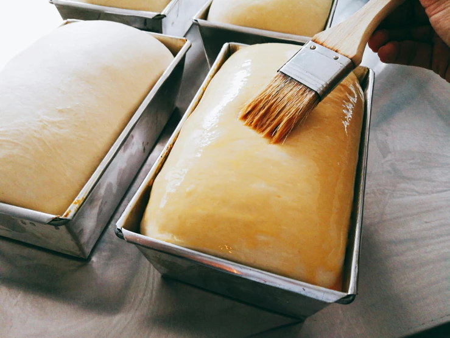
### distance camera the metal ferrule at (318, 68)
0.230m

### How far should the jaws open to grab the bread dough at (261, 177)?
0.102m

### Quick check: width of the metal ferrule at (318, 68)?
0.040m

